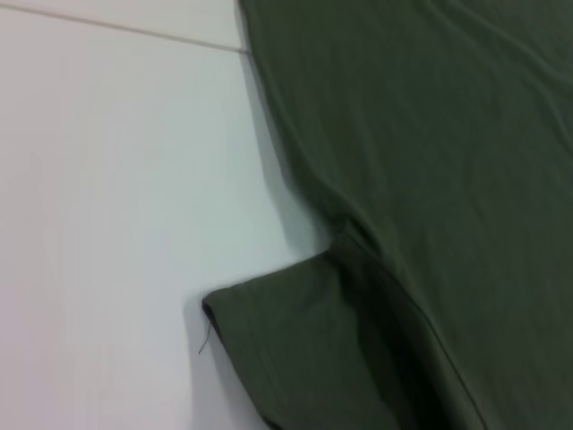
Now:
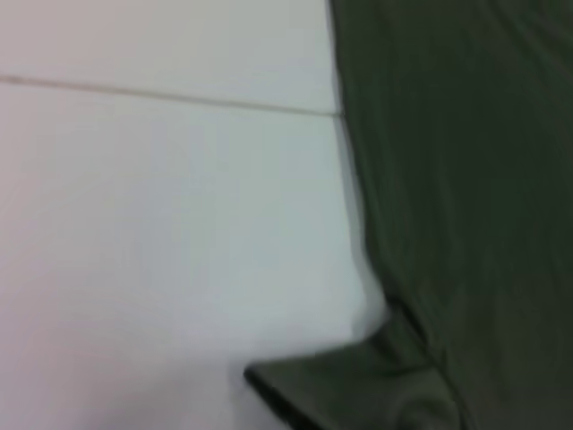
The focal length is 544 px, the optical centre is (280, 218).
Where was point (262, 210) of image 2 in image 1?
[161, 139]
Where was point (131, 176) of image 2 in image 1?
out of view
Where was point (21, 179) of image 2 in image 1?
out of view
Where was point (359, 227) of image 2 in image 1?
[275, 163]
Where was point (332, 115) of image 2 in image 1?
[239, 51]
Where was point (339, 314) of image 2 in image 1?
[257, 253]
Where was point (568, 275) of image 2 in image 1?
[493, 218]
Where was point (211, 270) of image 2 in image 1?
[97, 199]
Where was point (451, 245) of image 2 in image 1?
[375, 184]
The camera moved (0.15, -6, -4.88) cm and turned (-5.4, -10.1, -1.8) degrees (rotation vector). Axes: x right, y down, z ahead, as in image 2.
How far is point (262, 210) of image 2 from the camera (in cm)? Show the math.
In image 1: (161, 139)
Lens distortion: small
Corrected for the turn = (161, 139) rotated by (5.4, 10.1, 1.8) degrees = (261, 86)
Parallax in y = 86 - 210 = -124 px
Pixels from centre = 86 - 218 = -132 px
Depth = (focal length * move down - pixels from centre * move ahead) / parallax = (544 * (-6) - (-132) * (-4.88)) / (-124) = (-3264 - 644.16) / (-124) = -3908.16 / (-124) = 31.5 cm
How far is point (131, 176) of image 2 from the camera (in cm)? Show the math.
In image 1: out of view, so can't triangulate
Depth by eye ~ 30.1 cm
